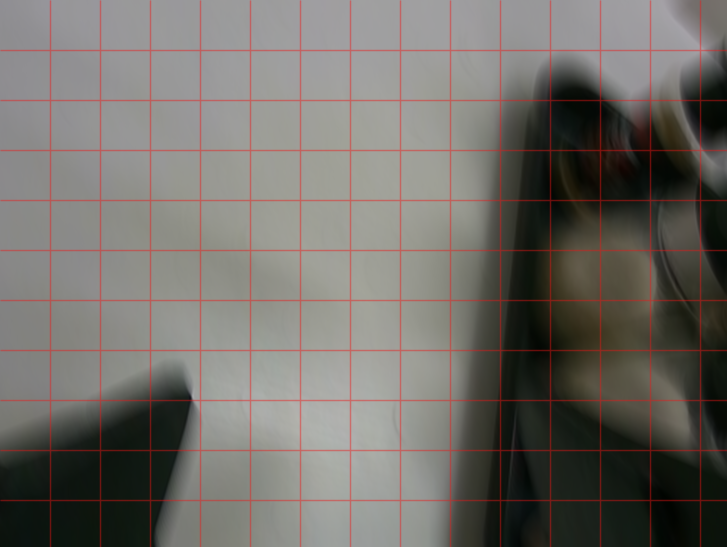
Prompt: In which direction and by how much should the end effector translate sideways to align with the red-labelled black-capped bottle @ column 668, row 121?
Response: right by 14.7cm

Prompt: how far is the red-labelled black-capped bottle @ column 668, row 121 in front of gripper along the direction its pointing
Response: 16.3cm

